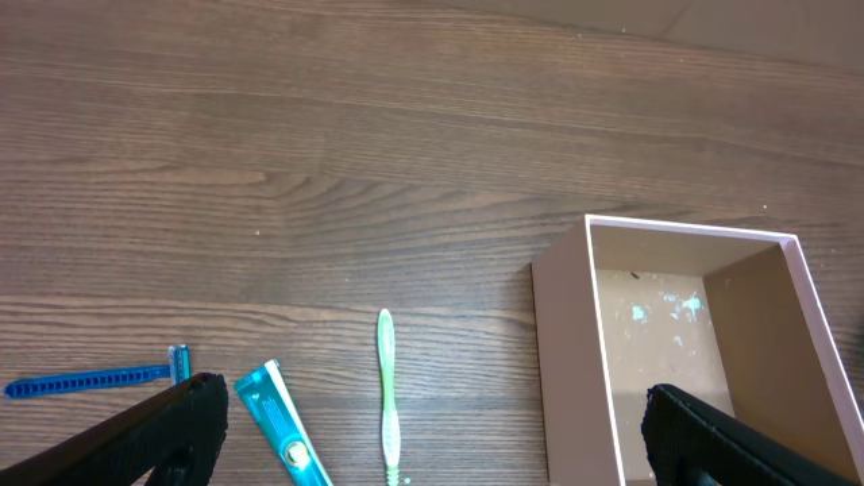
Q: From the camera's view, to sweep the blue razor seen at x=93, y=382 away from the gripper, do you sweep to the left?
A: yes
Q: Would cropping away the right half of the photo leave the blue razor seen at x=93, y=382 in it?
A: yes
